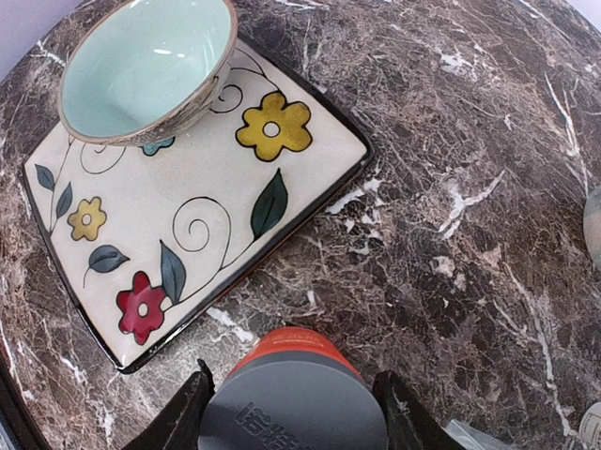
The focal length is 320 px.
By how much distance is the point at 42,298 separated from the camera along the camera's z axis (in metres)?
0.20

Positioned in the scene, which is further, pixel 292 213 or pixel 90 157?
pixel 90 157

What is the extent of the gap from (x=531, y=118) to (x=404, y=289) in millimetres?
171

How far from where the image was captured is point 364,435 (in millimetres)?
71

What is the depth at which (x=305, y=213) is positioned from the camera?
176 mm

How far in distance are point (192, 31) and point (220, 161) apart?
3.52 inches

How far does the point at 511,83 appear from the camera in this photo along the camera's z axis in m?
0.20

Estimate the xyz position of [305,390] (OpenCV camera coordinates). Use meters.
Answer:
(0.003, 0.042, 0.074)

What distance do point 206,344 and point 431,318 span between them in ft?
0.45

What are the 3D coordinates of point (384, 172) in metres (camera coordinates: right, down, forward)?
(0.058, -0.034, 0.195)

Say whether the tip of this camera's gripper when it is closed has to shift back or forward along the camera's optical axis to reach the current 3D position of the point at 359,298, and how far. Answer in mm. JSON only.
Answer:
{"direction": "forward", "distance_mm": 87}

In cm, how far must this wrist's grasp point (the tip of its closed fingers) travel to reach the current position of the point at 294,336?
2.9

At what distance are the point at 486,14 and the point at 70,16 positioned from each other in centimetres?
47.4

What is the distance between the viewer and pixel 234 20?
148 millimetres

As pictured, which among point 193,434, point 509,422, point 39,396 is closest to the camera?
point 193,434

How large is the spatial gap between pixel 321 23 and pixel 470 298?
0.23 metres

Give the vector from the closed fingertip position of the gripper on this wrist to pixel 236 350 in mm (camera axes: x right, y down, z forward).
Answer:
(-34, 22, 87)

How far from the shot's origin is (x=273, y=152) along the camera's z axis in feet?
0.64

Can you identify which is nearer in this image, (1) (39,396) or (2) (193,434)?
(2) (193,434)

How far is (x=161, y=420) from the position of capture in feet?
0.21

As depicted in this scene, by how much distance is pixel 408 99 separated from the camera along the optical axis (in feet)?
0.67

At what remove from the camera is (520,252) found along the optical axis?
0.573ft

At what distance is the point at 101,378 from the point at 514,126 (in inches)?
13.85

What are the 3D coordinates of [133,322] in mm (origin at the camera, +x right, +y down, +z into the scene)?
(-97, 59, 176)

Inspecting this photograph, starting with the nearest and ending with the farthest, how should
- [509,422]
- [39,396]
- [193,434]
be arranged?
[193,434]
[509,422]
[39,396]

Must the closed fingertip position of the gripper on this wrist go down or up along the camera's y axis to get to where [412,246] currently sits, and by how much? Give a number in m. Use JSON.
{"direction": "up", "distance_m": 0.040}

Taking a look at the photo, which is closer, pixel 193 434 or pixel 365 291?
pixel 193 434
